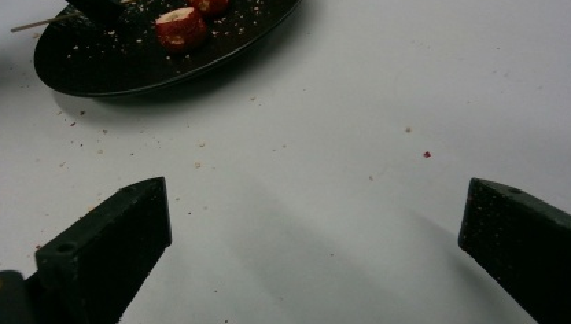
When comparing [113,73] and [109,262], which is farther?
[113,73]

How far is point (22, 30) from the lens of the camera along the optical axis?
11.53 inches

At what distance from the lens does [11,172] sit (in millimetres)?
175

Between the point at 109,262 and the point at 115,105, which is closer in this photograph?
the point at 109,262

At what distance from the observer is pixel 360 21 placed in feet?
0.633

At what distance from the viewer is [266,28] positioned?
167mm

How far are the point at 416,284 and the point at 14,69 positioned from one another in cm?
33.2

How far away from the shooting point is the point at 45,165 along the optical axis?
173mm

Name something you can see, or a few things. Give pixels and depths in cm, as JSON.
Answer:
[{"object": "plate", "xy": [133, 63], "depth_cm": 19.4}]

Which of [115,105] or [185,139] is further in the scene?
[115,105]

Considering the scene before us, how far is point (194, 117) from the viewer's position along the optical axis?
0.172 metres

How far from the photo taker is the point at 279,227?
12.3 cm

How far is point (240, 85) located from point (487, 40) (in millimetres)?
139

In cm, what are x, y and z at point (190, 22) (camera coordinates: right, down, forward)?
(-5.9, -8.6, 18.2)

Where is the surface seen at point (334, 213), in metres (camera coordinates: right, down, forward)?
(0.020, 0.021, 0.122)

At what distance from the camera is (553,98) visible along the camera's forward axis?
131 mm

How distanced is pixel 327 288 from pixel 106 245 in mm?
74

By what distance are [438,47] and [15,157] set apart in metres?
0.259
